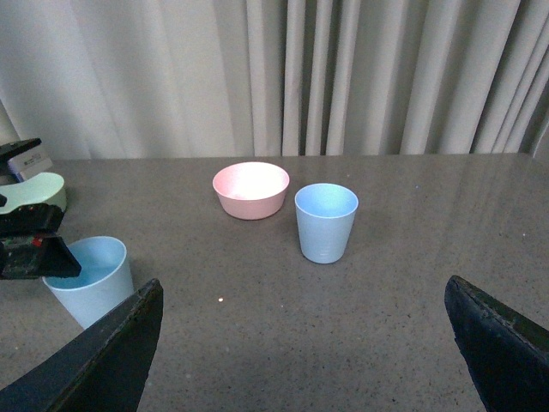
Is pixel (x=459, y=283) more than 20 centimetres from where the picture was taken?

No.

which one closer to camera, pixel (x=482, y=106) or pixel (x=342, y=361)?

Pixel (x=342, y=361).

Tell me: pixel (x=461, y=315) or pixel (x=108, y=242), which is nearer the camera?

Pixel (x=461, y=315).

